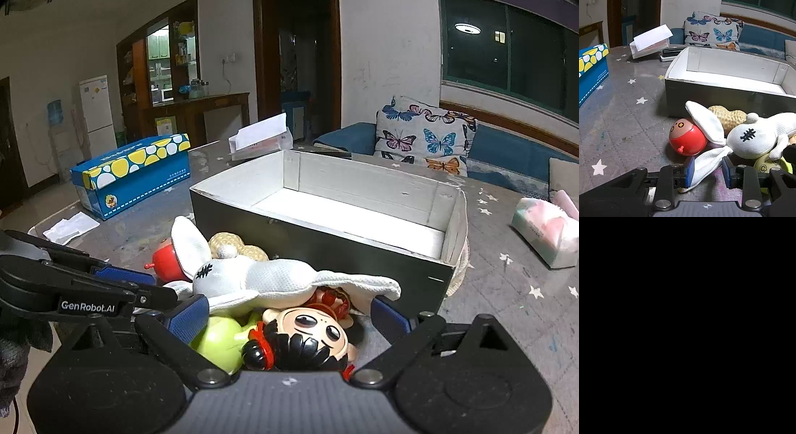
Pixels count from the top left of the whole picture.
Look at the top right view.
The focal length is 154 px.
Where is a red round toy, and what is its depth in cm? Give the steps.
Pixel: (687, 140)
Edges: (673, 125), (699, 152)
Size in pixels = sqrt((699 - 673)^2 + (152 - 125)^2) = 37 px
Physical size ≈ 4.5 cm
Depth = focal length * physical size / size in pixels = 154 * 4.5 / 37 = 18.7 cm
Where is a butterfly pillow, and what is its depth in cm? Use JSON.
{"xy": [713, 31], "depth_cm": 146.9}
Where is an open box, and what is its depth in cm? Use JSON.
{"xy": [740, 95], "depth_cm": 22.3}
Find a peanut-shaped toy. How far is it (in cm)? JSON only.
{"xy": [728, 115], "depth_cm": 21.4}
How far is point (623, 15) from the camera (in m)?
2.515
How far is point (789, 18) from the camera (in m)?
2.021
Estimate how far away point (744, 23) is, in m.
1.649
